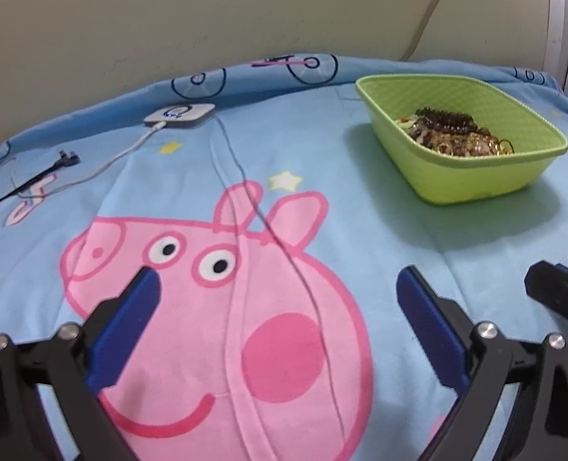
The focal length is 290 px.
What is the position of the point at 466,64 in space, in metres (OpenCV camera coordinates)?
(0.297, -0.253, 0.336)

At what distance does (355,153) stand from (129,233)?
20.8 centimetres

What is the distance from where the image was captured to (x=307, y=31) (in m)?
0.329

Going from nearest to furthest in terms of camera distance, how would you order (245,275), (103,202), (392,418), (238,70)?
(392,418)
(245,275)
(103,202)
(238,70)

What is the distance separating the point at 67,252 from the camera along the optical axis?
196 mm

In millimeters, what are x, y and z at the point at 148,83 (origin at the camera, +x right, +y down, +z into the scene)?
(-201, -210, 350)

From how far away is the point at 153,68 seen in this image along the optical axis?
33.7 cm

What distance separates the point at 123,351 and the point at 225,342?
7.2 centimetres

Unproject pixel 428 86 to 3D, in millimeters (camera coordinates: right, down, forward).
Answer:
(165, -156, 266)

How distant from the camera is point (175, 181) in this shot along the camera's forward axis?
0.825 ft

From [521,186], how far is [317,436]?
0.234 m

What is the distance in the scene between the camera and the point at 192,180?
9.77 inches

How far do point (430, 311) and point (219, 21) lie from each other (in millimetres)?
399

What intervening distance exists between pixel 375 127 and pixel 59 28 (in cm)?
46.8

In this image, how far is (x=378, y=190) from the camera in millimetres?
214

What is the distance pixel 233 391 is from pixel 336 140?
0.767ft

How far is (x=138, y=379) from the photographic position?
12.9 centimetres

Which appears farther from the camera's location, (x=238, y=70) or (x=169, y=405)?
(x=238, y=70)

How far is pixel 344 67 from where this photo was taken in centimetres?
33.5

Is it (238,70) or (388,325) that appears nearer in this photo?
(388,325)

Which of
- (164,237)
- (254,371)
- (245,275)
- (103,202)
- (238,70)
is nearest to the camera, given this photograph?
(254,371)

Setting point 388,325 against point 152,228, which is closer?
point 388,325

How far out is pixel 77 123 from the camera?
0.351 meters
